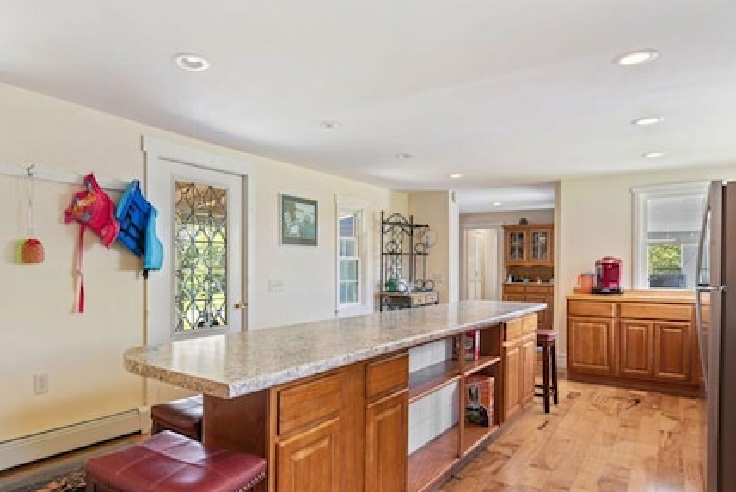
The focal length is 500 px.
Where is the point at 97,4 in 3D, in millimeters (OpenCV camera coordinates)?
(-1076, -952, 1955)

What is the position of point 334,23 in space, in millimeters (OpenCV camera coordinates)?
(-152, -938, 2190)

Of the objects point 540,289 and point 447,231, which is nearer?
point 447,231

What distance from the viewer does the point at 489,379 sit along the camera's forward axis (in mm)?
3449

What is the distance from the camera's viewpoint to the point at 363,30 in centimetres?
226

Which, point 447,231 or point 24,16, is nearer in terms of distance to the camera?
point 24,16

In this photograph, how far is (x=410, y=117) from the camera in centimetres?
351

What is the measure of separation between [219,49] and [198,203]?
1824 mm

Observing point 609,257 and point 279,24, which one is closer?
point 279,24

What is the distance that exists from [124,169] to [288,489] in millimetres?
2679

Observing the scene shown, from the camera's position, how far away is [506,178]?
19.2 ft

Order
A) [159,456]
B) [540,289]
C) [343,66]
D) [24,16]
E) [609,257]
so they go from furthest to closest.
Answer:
[540,289] → [609,257] → [343,66] → [24,16] → [159,456]

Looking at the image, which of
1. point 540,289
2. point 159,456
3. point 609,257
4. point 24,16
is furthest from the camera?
point 540,289

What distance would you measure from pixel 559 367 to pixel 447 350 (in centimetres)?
322

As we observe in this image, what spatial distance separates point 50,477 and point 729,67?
422 cm

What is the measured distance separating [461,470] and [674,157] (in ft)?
11.8

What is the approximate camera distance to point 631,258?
566cm

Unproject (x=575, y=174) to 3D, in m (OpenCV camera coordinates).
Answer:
(2.18, -0.74, 5.68)

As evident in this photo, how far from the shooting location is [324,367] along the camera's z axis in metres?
1.64

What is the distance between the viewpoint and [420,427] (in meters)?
2.87

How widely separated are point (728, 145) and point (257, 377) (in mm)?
4592

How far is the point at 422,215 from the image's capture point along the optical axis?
22.4 feet

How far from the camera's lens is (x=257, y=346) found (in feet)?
6.41
